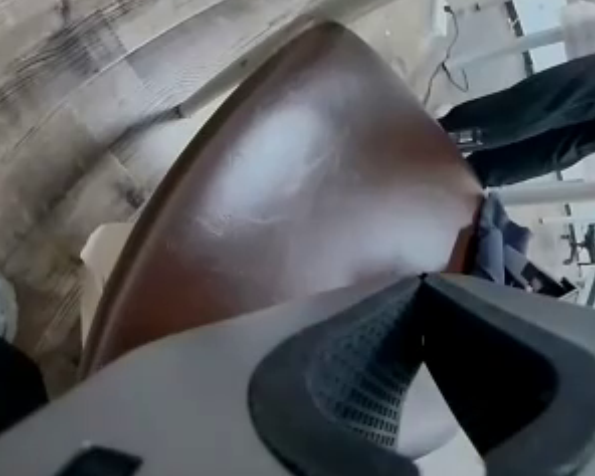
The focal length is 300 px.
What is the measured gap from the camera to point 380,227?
0.756 ft

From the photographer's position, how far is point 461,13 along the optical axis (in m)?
1.14

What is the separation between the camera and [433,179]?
0.27 meters

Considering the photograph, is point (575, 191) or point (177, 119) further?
point (177, 119)

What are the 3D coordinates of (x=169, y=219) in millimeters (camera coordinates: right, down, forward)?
(-61, -6, 154)

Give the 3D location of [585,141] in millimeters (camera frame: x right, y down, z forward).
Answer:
(818, -228, 578)

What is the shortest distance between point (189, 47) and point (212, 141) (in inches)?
18.90

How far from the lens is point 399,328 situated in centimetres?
10.1

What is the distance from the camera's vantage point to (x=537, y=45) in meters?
0.70

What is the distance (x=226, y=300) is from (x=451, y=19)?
5.167ft

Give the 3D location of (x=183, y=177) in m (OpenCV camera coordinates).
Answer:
(-0.057, -0.027, 0.157)

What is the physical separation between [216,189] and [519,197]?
382 mm

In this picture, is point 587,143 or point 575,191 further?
point 587,143

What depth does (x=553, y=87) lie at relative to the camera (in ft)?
1.80

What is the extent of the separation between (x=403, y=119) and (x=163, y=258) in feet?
0.67

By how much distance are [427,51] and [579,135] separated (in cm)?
68.7

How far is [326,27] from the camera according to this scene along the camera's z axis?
0.621ft

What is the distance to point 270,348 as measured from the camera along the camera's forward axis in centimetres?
8.4

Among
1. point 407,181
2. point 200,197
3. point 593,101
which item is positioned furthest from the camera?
point 593,101

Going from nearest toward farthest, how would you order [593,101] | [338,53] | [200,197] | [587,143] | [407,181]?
[200,197] → [338,53] → [407,181] → [593,101] → [587,143]

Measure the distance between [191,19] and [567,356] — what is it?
0.67 m

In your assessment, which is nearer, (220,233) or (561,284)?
(220,233)

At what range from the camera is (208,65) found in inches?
21.08
